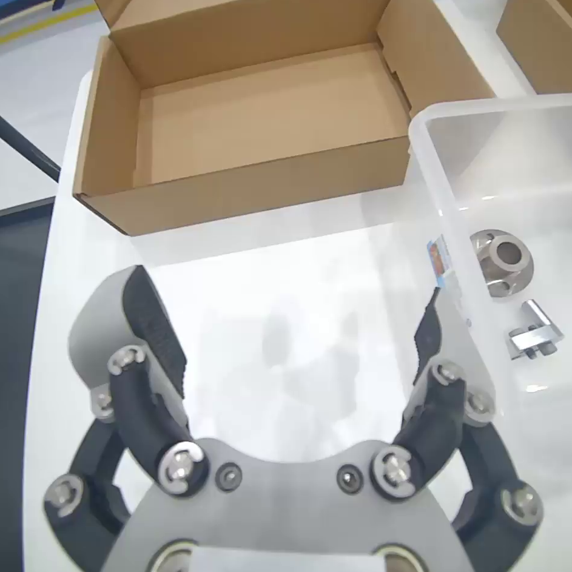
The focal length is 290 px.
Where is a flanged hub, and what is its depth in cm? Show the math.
Pixel: (501, 258)
Opposite edges: (495, 230), (517, 293)
Size in pixels = √((517 − 495)² + (293 − 230)²) = 67 px
Actual size ≈ 5.2 cm
Distance = focal length × actual size ÷ size in pixels = 290 × 5.2 ÷ 67 = 22.5 cm
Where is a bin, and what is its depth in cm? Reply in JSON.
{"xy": [498, 107], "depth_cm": 17.1}
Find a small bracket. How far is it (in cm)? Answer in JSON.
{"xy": [535, 336], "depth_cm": 19.1}
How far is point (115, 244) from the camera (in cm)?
26.7
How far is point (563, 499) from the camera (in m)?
0.170
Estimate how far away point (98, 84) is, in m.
0.249
